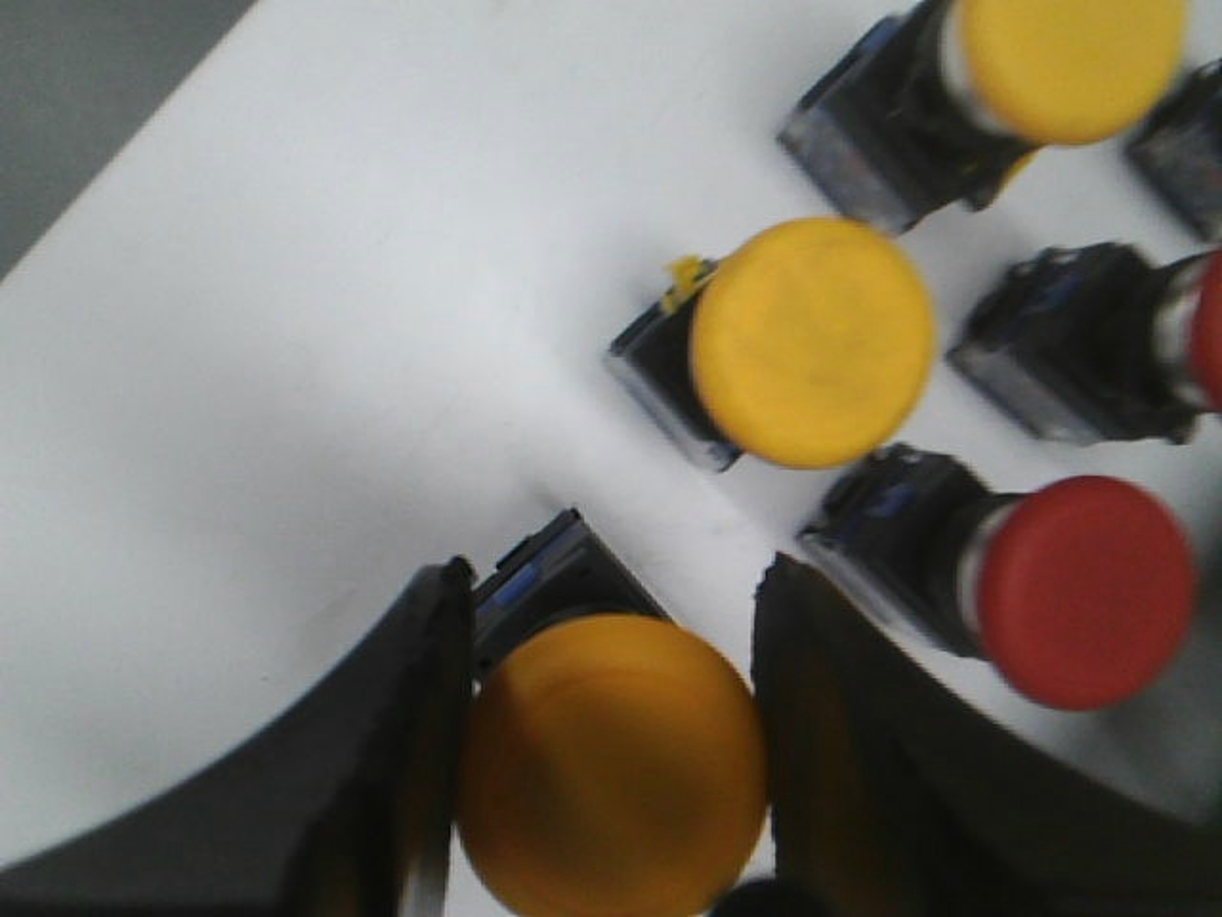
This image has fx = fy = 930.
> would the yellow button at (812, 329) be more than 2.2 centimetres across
yes
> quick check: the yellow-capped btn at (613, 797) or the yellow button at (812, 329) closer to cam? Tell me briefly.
The yellow-capped btn, by the look of it.
